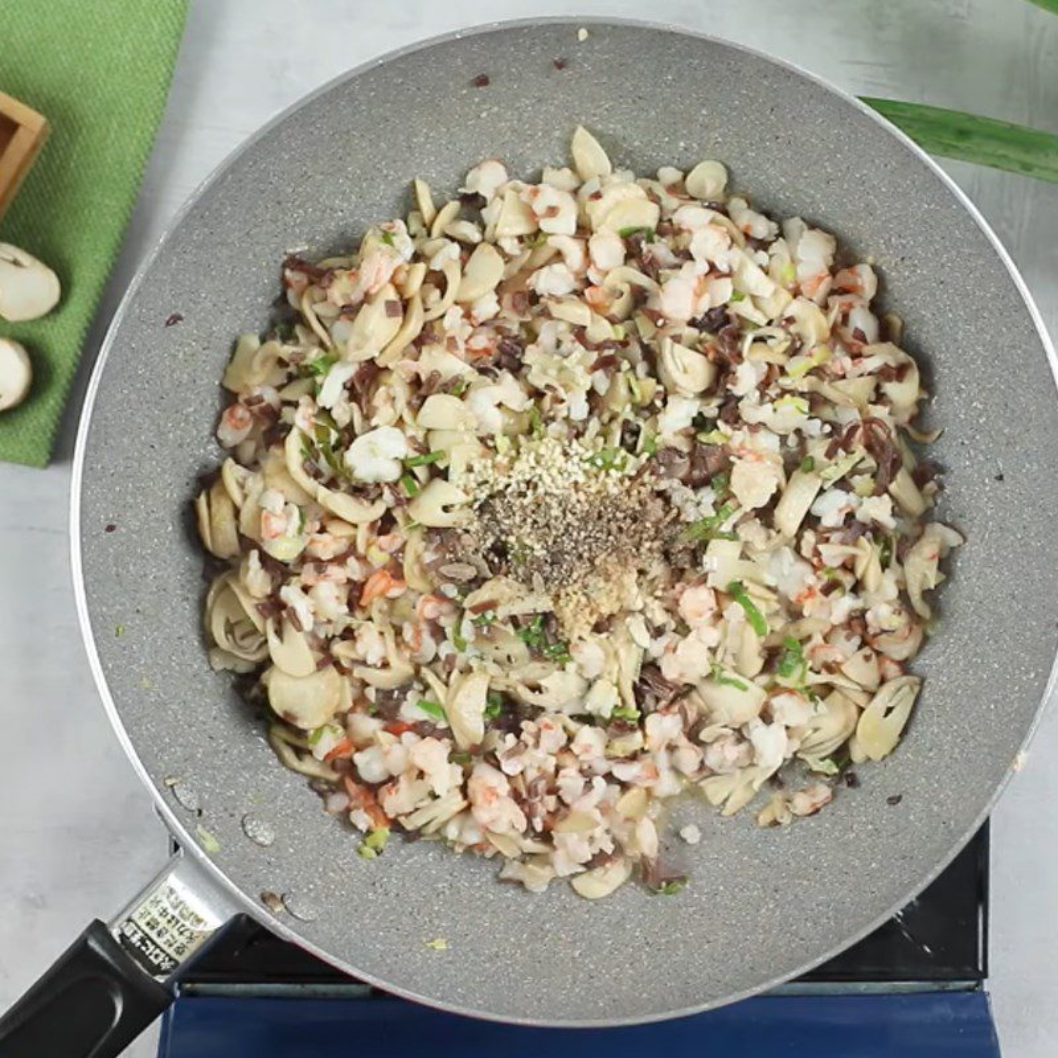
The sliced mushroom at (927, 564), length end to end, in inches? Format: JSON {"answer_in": 1}
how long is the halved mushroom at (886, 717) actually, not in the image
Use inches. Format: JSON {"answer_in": 1}
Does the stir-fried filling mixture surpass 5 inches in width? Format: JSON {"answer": true}
